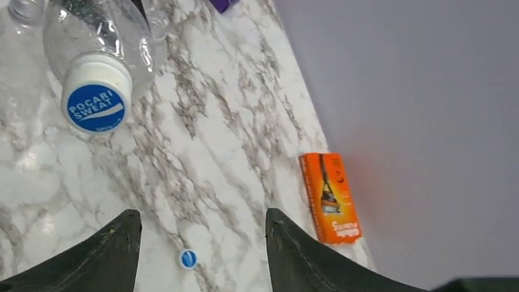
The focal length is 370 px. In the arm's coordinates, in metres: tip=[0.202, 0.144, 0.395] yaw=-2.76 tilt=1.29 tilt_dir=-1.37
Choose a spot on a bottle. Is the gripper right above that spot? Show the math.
Bottle: pixel (97, 36)
Spot straight below the gripper: (51, 285)
Error right in the picture ~ -0.046 m (measured parallel to the ground, though from here the point appears right of the landing spot)
Error up in the picture ~ 0.087 m
Picture right, in the arm's axes = (cos(yaw), sin(yaw)) = (cos(-2.76), sin(-2.76)) = (-0.928, -0.372)
Picture up, in the arm's axes = (-sin(yaw), cos(yaw)) = (0.372, -0.928)
Move = error right * picture right + error up * picture up = -0.046 * (-0.928, -0.372) + 0.087 * (0.372, -0.928) = (0.075, -0.064) m
Goal = tip + move = (0.202, 0.144) + (0.075, -0.064) = (0.277, 0.080) m
Distance to move = sqrt(0.075**2 + (-0.064)**2) = 0.099 m
Lined up (within 0.02 m)? 0.099 >= 0.02, so no
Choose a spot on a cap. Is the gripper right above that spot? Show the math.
Cap: pixel (97, 86)
Spot straight below the gripper: (51, 285)
Error right in the picture ~ -0.045 m (measured parallel to the ground, though from here the point appears right of the landing spot)
Error up in the picture ~ 0.052 m
Picture right, in the arm's axes = (cos(yaw), sin(yaw)) = (cos(-2.76), sin(-2.76)) = (-0.928, -0.372)
Picture up, in the arm's axes = (-sin(yaw), cos(yaw)) = (0.372, -0.928)
Move = error right * picture right + error up * picture up = -0.045 * (-0.928, -0.372) + 0.052 * (0.372, -0.928) = (0.061, -0.032) m
Goal = tip + move = (0.202, 0.144) + (0.061, -0.032) = (0.263, 0.112) m
Distance to move = sqrt(0.061**2 + (-0.032)**2) = 0.069 m
Lined up (within 0.02 m)? 0.069 >= 0.02, so no
